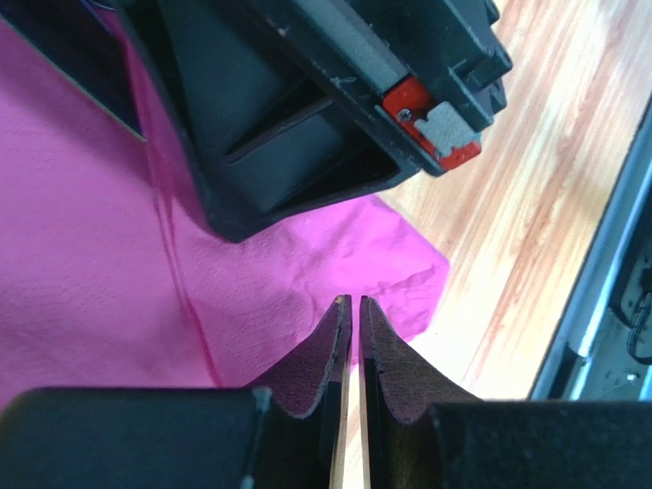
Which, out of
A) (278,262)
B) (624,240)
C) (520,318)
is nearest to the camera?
(278,262)

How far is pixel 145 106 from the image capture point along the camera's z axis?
14.4 centimetres

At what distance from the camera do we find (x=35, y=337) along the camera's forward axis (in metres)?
0.134

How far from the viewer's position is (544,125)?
0.269 m

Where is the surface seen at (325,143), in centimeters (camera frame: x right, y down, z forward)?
(0.0, -2.5, 11.5)

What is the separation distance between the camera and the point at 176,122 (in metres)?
0.113

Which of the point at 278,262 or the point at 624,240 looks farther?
the point at 624,240

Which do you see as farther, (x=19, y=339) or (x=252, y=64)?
(x=19, y=339)

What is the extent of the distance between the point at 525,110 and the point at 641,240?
0.172 metres

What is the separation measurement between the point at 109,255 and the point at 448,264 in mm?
150

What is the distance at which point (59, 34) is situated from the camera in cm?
13.2

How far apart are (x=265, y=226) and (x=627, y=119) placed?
322 mm

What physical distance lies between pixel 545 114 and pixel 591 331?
0.541ft

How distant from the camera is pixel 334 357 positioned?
0.094 m

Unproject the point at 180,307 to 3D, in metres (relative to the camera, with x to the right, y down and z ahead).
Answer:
(-0.048, 0.021, 0.155)

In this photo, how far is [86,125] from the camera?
137 millimetres

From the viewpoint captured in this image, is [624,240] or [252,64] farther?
[624,240]

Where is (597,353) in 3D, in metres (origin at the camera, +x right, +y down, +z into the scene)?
(0.205, 0.082, 0.328)

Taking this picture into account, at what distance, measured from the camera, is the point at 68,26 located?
133 millimetres

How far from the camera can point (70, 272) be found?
13.8 cm

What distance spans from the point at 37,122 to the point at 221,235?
0.192 ft

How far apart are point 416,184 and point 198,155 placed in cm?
11.8

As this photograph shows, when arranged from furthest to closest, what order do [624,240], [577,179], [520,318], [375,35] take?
[624,240], [577,179], [520,318], [375,35]
